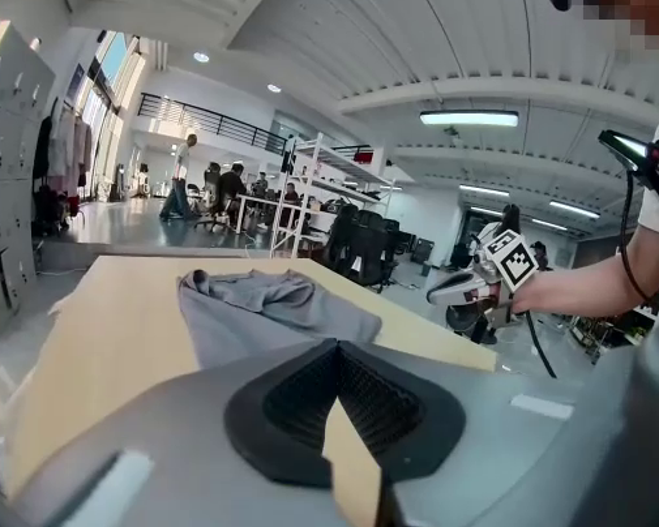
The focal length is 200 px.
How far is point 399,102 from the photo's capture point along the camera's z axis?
2.00m

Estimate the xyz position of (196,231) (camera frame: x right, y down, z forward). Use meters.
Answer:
(-2.281, -0.514, 2.979)

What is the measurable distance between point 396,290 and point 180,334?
10.940ft

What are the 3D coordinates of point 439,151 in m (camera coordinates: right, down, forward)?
(2.206, -2.208, 3.264)

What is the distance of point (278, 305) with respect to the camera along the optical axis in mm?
507

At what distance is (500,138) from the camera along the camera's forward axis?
215.2 centimetres

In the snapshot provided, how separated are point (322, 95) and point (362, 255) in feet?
8.13

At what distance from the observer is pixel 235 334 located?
1.193ft

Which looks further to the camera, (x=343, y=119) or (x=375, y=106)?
(x=343, y=119)

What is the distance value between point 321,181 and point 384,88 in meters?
1.61

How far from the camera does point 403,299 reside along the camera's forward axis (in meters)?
2.99

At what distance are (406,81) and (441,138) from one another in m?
1.63

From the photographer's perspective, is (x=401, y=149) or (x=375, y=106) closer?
(x=375, y=106)

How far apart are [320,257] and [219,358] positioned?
2104mm

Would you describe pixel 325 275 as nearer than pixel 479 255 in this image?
No

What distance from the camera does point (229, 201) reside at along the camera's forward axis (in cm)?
318.4

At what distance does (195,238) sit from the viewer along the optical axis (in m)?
2.62

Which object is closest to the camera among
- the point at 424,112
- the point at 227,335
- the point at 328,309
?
the point at 227,335

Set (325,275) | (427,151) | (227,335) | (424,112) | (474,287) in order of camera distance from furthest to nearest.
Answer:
(427,151) → (424,112) → (325,275) → (227,335) → (474,287)

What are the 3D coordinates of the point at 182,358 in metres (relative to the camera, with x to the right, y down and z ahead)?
(-0.262, 0.174, 0.291)

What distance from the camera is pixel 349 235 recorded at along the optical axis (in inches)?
90.28

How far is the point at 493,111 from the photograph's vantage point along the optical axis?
1330 millimetres

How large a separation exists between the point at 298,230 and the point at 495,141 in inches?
138.05
